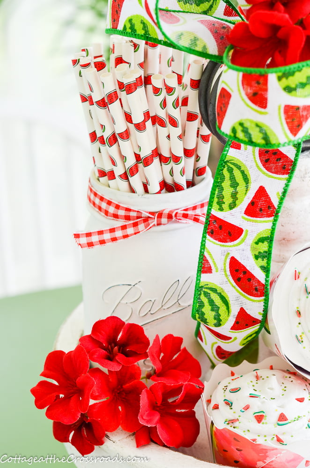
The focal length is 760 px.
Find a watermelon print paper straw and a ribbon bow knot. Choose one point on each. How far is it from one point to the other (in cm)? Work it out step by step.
Watermelon print paper straw: at (191, 120), depth ≈ 44.9 cm
Ribbon bow knot: at (132, 220), depth ≈ 45.1 cm
Difference in the image plane ≈ 6.9 cm
Depth difference = 45.1 - 44.9 = 0.2 cm
Total distance = √(difference in the image plane² + depth difference²) = √(6.9² + 0.2²) = 6.9 cm
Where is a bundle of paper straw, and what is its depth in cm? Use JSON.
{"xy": [143, 115], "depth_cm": 43.5}
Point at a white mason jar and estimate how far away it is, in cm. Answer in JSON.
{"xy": [146, 266], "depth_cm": 45.8}
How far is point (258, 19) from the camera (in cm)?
35.7
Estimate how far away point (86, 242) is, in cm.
45.5
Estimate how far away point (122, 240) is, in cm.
45.8
